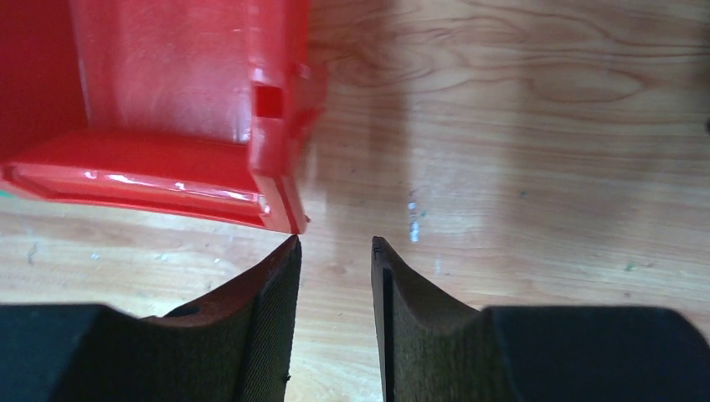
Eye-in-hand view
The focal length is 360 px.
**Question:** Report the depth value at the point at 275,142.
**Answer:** about 10.6 centimetres

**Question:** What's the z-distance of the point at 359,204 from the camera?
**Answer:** about 17.2 centimetres

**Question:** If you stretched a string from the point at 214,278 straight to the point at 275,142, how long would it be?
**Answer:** about 11.7 centimetres

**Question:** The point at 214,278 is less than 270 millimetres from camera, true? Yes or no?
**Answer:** yes

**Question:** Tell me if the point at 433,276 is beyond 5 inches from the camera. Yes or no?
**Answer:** yes

